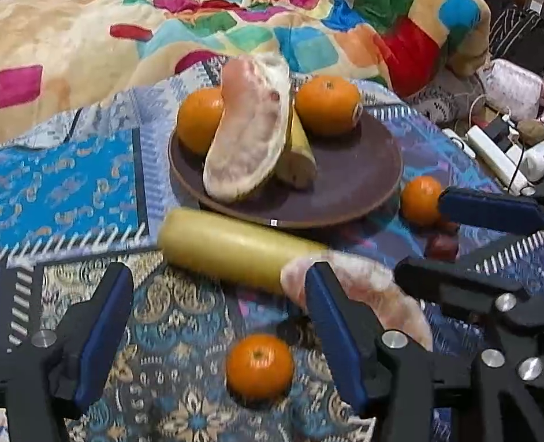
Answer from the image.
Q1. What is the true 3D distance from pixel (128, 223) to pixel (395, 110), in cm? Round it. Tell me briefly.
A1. A straight line from pixel (128, 223) to pixel (395, 110) would be 31 cm long.

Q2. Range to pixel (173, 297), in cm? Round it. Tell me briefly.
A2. Seen from the camera, pixel (173, 297) lies at a depth of 21 cm.

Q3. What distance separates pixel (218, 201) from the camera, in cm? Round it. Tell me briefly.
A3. Relative to the camera, pixel (218, 201) sits at a depth of 24 cm.

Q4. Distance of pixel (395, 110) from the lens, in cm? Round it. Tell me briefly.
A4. The camera is separated from pixel (395, 110) by 37 cm.

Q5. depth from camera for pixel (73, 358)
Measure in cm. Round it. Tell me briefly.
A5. Pixel (73, 358) has a depth from the camera of 7 cm.

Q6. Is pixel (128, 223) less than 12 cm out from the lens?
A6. no

